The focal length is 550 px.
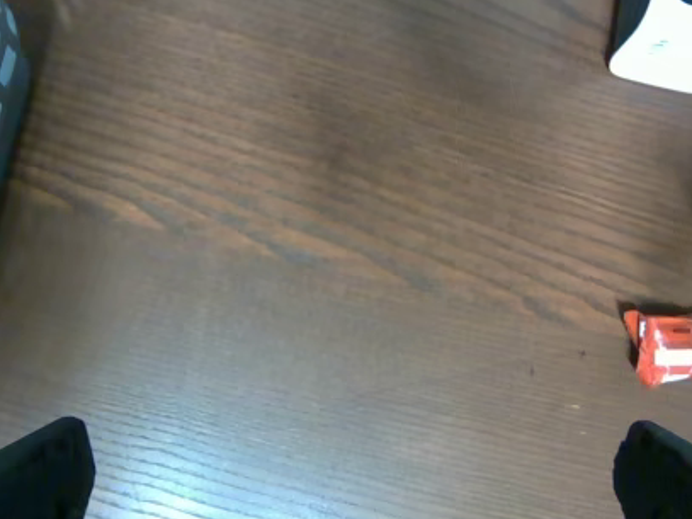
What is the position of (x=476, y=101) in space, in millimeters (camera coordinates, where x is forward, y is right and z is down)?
(387, 92, -111)

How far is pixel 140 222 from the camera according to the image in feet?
1.165

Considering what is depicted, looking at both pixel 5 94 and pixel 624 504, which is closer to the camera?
pixel 624 504

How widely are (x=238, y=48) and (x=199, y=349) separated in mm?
202

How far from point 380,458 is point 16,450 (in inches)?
11.77

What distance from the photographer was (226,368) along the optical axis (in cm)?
35.0

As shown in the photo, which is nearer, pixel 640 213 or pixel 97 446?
pixel 97 446

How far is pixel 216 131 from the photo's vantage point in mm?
366

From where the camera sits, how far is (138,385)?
34.4cm

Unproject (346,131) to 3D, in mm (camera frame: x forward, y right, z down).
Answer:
(375, 0, -87)

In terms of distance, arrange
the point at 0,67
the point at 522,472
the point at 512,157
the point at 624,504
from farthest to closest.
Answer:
1. the point at 512,157
2. the point at 522,472
3. the point at 0,67
4. the point at 624,504

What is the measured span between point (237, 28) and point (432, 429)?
0.981 ft

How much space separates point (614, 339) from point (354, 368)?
0.594 feet

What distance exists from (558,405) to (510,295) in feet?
0.263

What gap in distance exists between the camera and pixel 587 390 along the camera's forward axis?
0.371 meters

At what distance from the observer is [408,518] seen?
1.151 feet

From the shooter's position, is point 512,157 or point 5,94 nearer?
point 5,94

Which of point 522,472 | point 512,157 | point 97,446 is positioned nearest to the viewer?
point 97,446

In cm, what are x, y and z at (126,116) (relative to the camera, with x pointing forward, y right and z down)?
(36.2, -14.4, -9.4)

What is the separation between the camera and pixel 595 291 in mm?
380

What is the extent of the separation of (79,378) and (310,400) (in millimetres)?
143

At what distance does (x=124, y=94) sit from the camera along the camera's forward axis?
36.3cm

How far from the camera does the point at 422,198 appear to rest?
37.5cm
